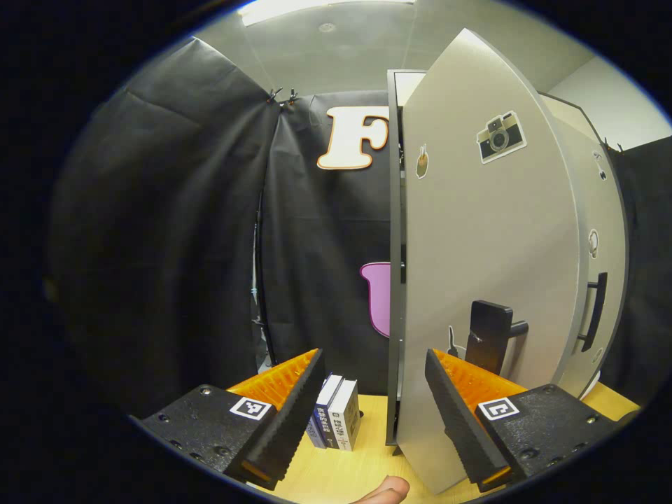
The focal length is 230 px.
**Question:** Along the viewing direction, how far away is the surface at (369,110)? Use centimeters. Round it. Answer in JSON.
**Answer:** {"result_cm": 63}

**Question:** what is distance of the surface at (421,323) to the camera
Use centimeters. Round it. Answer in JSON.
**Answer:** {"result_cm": 25}

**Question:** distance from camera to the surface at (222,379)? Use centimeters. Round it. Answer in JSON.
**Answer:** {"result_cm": 53}

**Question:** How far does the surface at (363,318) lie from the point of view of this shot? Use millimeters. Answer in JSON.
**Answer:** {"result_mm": 657}

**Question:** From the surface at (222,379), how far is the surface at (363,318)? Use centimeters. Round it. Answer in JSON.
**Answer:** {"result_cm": 52}

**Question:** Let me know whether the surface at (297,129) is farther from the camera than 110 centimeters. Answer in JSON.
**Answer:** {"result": false}

